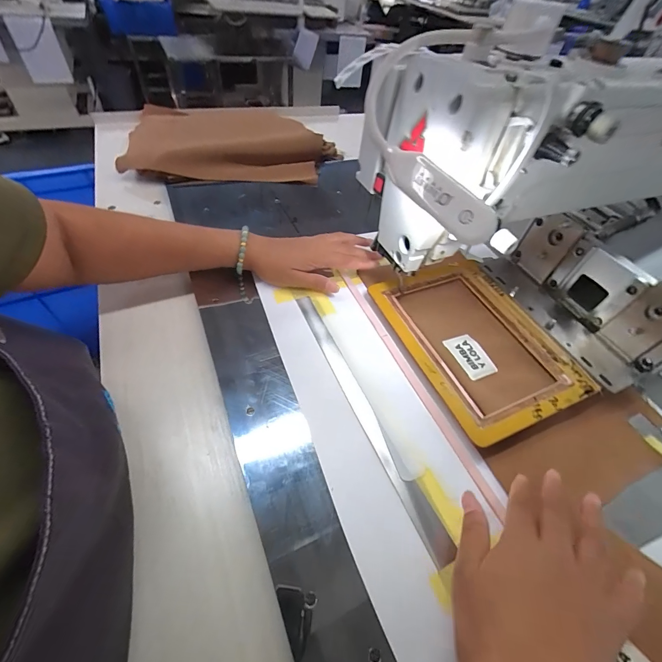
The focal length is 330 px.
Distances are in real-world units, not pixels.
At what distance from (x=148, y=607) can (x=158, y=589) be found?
0.011 meters

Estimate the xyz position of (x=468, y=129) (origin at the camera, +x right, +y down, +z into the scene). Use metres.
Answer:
(0.101, -0.147, 0.241)

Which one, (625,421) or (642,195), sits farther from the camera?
(642,195)

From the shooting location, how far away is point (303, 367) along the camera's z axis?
0.369 meters

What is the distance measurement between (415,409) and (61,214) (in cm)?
42.4

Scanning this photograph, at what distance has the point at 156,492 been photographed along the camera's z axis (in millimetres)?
288

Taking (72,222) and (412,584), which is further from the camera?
(72,222)

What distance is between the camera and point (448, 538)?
27.7 cm

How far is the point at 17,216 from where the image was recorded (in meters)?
0.267

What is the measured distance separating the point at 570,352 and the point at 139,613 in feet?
1.547

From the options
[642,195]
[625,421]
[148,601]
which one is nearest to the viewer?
[148,601]

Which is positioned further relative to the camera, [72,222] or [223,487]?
[72,222]

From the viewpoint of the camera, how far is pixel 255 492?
0.292 metres

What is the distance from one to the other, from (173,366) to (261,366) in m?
0.102

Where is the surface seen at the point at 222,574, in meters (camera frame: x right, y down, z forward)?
(-0.086, 0.193, 0.261)

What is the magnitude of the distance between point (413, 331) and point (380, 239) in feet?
0.380

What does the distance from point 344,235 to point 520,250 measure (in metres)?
0.250

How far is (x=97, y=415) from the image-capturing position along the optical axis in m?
0.221

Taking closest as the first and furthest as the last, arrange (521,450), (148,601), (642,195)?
1. (148,601)
2. (521,450)
3. (642,195)

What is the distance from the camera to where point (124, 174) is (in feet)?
1.929

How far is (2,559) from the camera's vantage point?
147mm

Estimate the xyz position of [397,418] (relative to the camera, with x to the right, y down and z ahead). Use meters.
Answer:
(0.068, 0.089, 0.337)

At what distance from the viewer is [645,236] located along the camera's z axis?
22.16 inches
